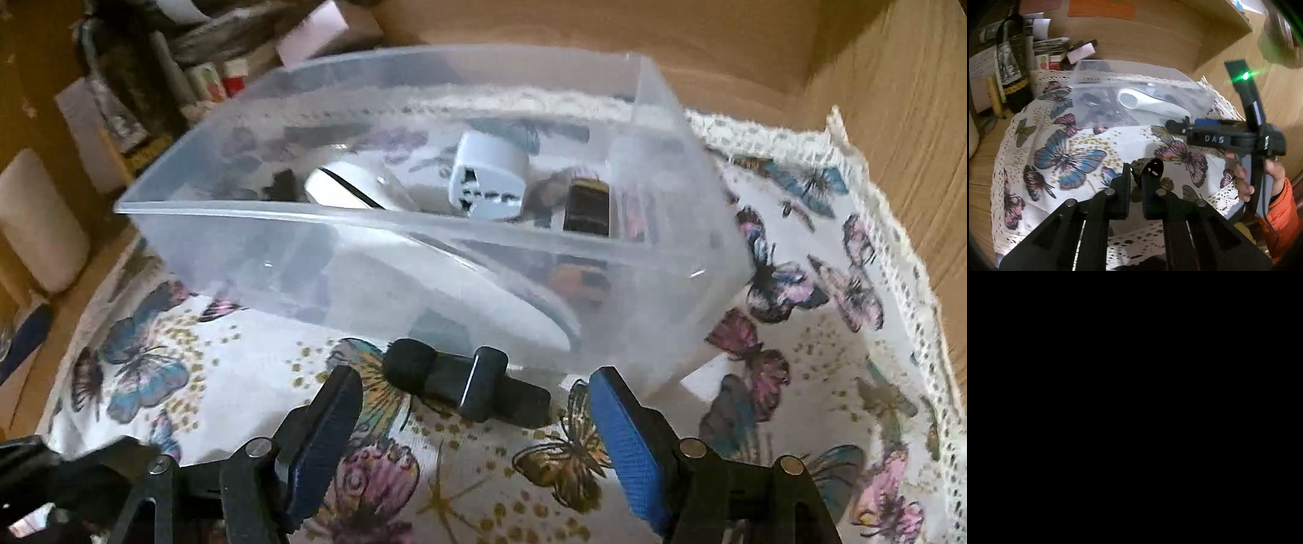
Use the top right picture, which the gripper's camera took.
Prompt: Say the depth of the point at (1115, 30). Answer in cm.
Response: approx. 29.4 cm

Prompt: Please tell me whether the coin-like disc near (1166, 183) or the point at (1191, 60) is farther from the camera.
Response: the point at (1191, 60)

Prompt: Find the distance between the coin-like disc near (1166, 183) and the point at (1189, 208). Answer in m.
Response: approx. 0.084 m

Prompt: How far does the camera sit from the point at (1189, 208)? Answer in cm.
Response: approx. 6.4 cm

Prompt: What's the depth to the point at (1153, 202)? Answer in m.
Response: approx. 0.070 m

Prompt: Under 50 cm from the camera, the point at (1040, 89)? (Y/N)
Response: Y

